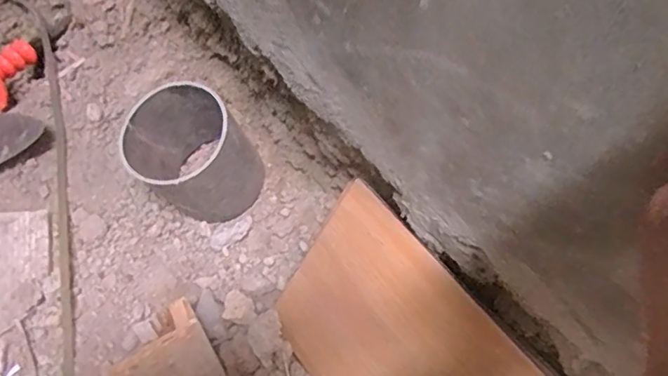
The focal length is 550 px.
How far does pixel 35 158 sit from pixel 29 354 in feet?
0.808

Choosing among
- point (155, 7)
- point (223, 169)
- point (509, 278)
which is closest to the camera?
point (509, 278)

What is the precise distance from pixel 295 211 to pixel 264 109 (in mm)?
134

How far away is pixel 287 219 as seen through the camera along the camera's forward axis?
631mm

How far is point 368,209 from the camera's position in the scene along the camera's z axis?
1.638 ft

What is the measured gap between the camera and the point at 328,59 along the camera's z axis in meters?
0.396

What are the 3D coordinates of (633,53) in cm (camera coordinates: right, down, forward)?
(10.9, -4.9, 19.8)

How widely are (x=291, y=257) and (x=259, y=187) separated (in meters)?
0.097

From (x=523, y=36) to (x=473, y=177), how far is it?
4.39 inches

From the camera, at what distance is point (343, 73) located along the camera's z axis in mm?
388

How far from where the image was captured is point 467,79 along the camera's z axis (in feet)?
0.925

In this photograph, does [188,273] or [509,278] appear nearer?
[509,278]

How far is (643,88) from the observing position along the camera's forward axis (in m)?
0.203

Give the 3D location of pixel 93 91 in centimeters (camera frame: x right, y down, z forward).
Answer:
(-32.3, -13.0, 73.5)

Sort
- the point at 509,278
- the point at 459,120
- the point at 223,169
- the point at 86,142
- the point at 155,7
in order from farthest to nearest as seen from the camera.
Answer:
1. the point at 155,7
2. the point at 86,142
3. the point at 223,169
4. the point at 509,278
5. the point at 459,120

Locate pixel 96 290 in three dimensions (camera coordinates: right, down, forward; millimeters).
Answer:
(-269, 116, 619)

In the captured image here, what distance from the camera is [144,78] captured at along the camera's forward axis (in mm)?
730

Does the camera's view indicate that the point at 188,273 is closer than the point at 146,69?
Yes

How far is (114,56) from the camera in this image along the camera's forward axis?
0.771 meters

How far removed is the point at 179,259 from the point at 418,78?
0.416 m

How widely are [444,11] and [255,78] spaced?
0.399 meters

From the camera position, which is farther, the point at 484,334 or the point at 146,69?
the point at 146,69

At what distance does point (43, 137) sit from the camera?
686 millimetres
